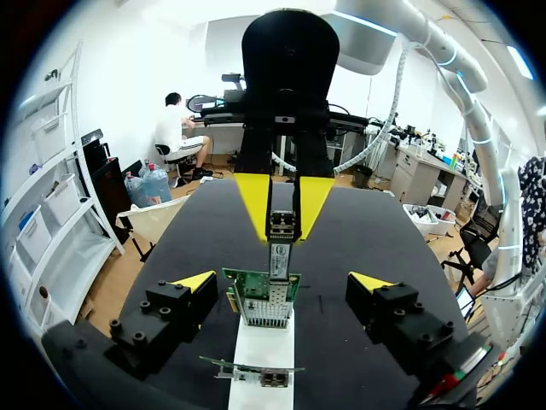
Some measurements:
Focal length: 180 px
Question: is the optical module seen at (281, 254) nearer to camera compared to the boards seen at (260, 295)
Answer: Yes.

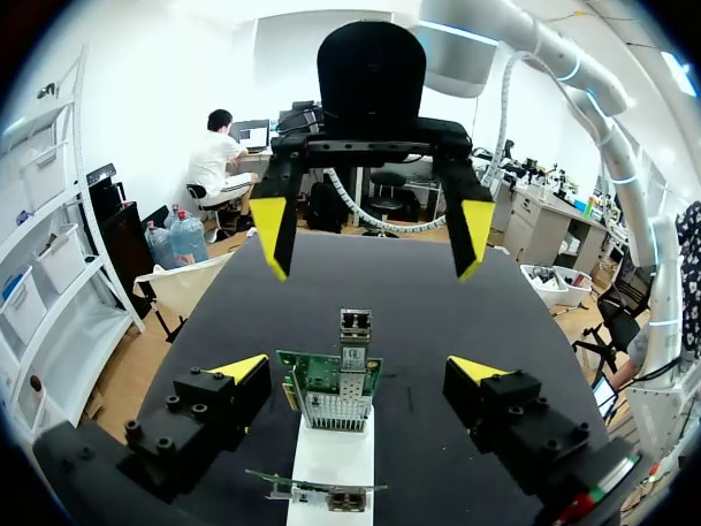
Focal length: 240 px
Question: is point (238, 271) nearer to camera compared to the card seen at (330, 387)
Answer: No.

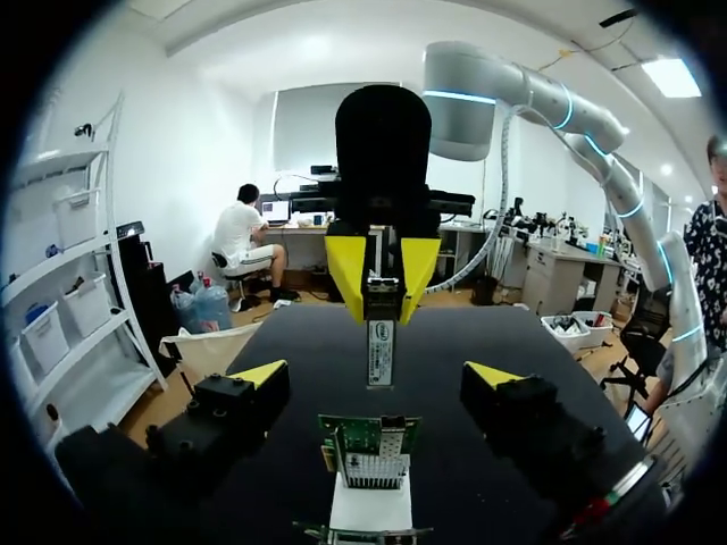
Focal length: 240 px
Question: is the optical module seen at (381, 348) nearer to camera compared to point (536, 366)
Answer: Yes.

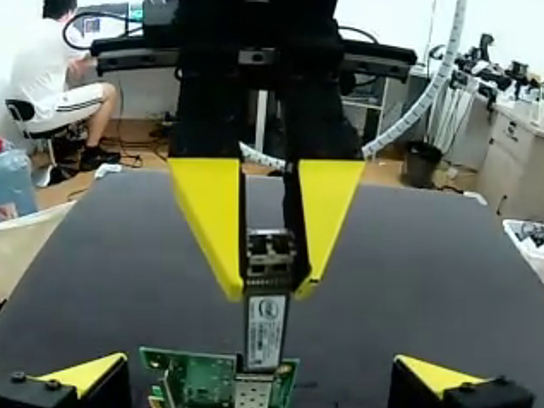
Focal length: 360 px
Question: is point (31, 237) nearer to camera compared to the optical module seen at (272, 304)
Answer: No.

